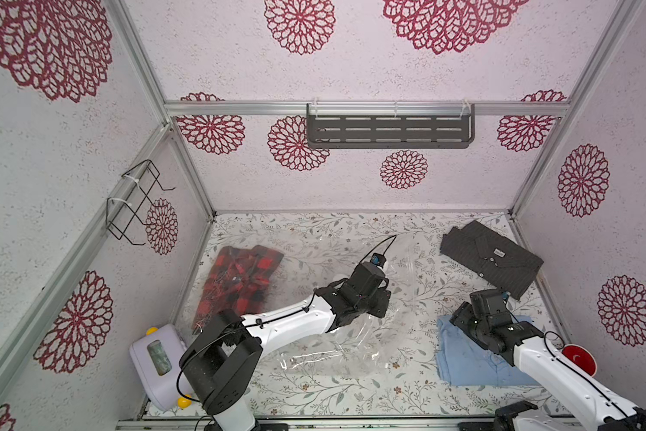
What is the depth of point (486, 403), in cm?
81.2
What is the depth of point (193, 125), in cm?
100.1
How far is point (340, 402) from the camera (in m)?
0.815
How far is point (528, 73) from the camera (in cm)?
88.8
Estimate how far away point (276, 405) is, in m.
0.810
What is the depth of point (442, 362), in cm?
86.1
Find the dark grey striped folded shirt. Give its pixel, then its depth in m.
(485, 251), 1.093 m
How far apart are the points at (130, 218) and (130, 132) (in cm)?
23.2
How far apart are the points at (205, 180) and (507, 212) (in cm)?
115.0
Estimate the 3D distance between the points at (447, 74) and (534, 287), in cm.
70.1
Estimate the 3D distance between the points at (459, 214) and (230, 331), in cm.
98.5
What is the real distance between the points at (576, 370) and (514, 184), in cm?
83.0
